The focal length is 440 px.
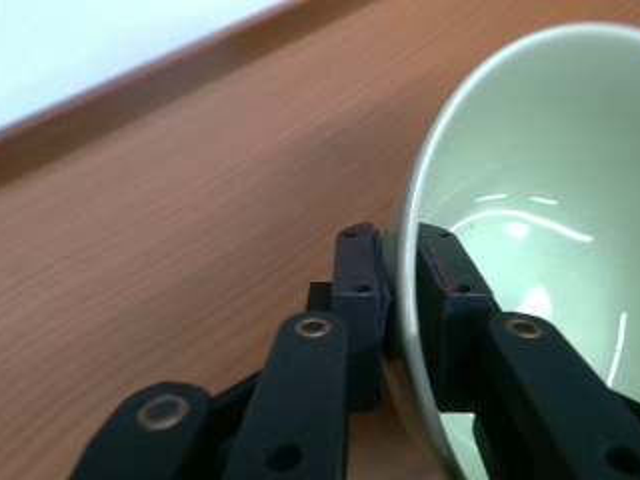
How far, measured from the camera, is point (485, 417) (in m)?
0.07

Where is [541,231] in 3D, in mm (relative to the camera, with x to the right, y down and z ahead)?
(73, -3, 139)

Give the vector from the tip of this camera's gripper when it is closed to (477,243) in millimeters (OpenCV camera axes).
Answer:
(32, -7, 20)

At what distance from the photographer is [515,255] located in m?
0.14

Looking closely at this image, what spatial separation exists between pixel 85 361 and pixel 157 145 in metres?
0.06

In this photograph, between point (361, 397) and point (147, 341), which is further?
point (147, 341)

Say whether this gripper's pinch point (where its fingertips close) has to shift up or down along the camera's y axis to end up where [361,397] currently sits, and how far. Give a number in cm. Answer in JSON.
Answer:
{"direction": "down", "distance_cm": 2.1}

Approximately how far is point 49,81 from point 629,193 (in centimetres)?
17.6

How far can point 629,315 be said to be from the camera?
13.5 cm

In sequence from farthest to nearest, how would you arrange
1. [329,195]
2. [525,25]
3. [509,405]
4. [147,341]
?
[525,25], [329,195], [147,341], [509,405]

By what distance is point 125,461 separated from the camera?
5.2 centimetres

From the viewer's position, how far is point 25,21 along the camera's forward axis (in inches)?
5.23

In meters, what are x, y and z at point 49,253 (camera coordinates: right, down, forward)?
(-0.071, 0.003, 0.119)

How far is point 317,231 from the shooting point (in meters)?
0.14

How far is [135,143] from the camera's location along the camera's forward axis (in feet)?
0.43

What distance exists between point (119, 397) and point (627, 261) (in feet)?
0.52

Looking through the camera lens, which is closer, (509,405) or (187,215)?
(509,405)

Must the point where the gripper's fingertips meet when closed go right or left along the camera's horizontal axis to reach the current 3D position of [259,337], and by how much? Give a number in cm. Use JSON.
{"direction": "left", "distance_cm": 3.5}

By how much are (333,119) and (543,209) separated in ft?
0.25

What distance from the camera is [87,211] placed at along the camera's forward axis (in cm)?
12.3

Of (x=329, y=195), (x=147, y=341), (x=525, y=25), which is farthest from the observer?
(x=525, y=25)

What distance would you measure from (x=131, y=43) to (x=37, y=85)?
0.096 ft

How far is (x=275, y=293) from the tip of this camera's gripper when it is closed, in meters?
0.04

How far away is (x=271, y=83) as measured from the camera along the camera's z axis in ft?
0.47

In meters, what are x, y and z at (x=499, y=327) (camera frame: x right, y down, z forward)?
(0.029, 0.014, 0.069)

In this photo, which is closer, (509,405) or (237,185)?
(509,405)

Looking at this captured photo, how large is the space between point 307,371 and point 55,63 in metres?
0.12
